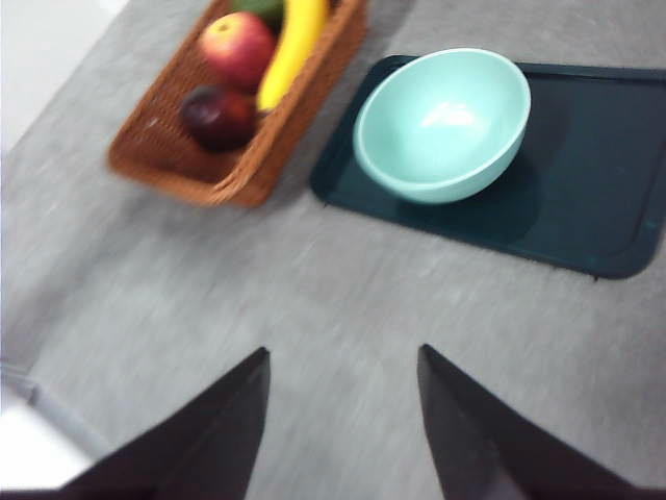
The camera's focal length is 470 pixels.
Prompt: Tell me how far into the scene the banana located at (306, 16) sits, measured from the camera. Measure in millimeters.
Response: Approximately 453 millimeters.

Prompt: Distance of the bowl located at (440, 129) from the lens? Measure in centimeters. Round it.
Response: It's 38 centimeters away.

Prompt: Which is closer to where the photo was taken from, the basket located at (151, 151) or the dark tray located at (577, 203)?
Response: The dark tray is nearer the lens.

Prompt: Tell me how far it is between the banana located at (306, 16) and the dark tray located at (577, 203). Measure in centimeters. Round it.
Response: I'd say 30 centimeters.

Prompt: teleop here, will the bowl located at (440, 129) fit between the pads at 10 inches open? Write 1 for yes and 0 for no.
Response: 1

